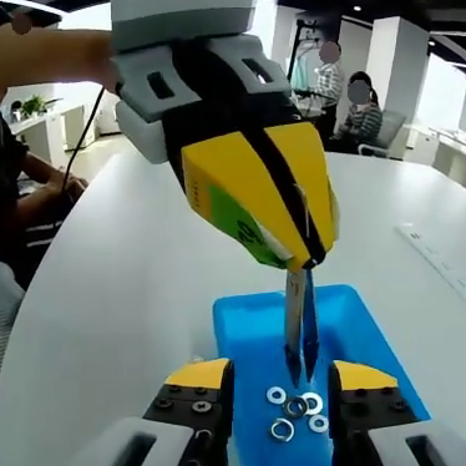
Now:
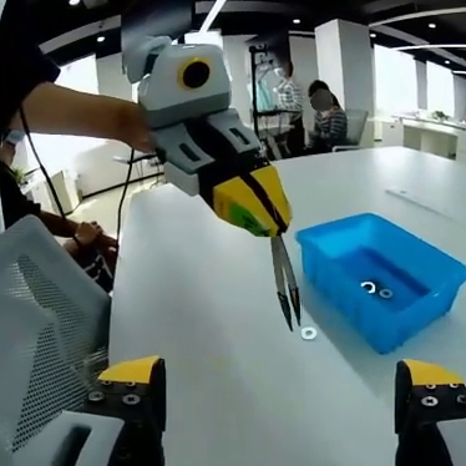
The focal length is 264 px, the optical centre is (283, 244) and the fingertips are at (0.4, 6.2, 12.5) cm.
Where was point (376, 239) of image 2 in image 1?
[345, 324]
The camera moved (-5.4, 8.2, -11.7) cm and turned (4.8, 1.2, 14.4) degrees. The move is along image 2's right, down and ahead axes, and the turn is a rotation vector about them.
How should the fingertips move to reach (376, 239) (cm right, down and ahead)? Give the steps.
In image 1: (345, 324)
Lens distortion: small
Corrected for the turn = (345, 324) rotated by (-4.8, -1.2, -14.4) degrees = (362, 330)
Disparity in y = 330 - 239 = 91 px
Pixels from centre = 330 - 244 = 86 px
Depth = (focal length × move down - pixels from centre × move ahead) / disparity = (264 × 8.2 - 86 × (-11.7)) / 91 = (2164.8 - (-1006.2)) / 91 = 3171 / 91 = 34.8 cm
Right of the camera ≈ 12.9 cm
Down from the camera ≈ -0.7 cm
From the fingertips = (right, down, depth) - fingertips = (12.9, -0.7, 34.8) - (0.4, 6.2, 12.5) = (12.5, -6.9, 22.3) cm
Would closing now pinch that exact spot? no
